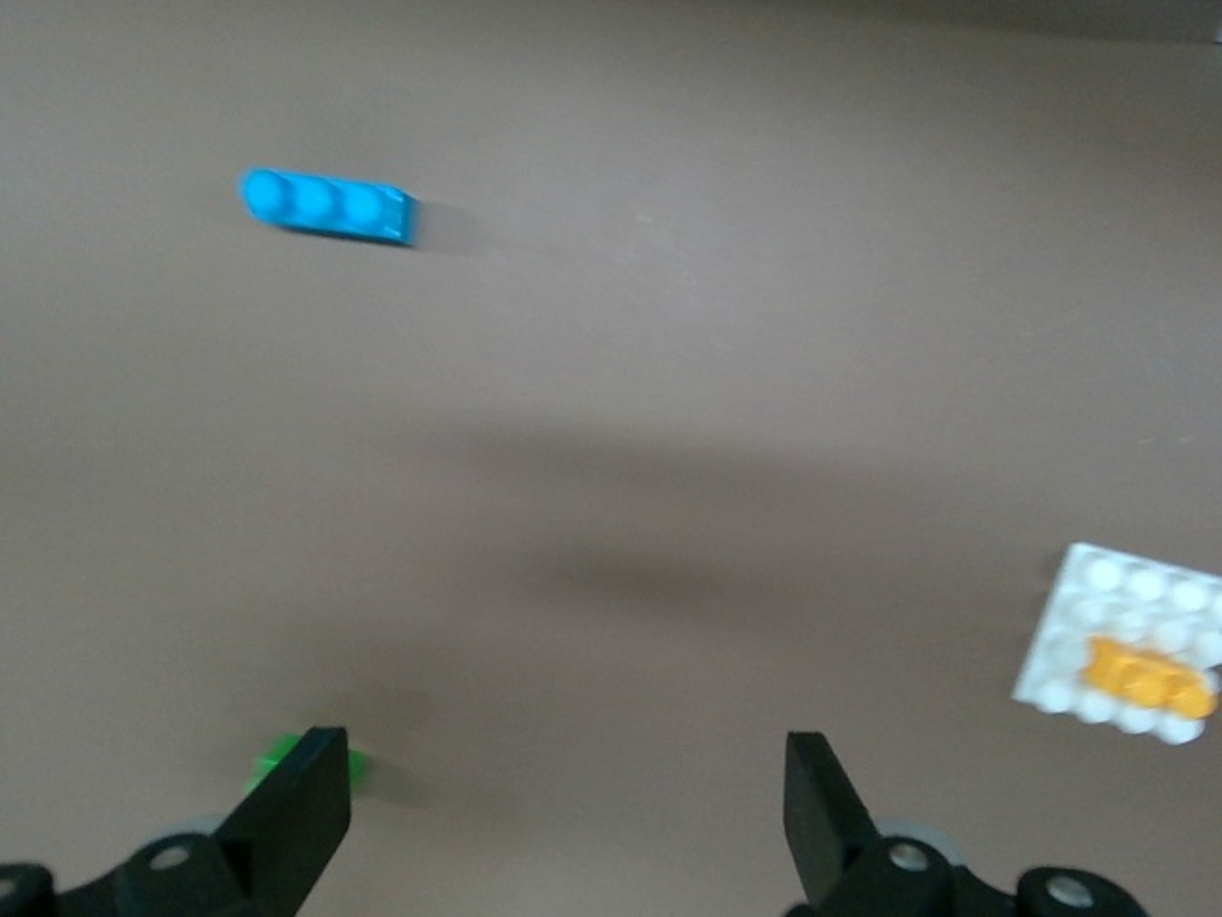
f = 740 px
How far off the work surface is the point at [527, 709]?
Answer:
0mm
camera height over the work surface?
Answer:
523mm
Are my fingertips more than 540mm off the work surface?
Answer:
no
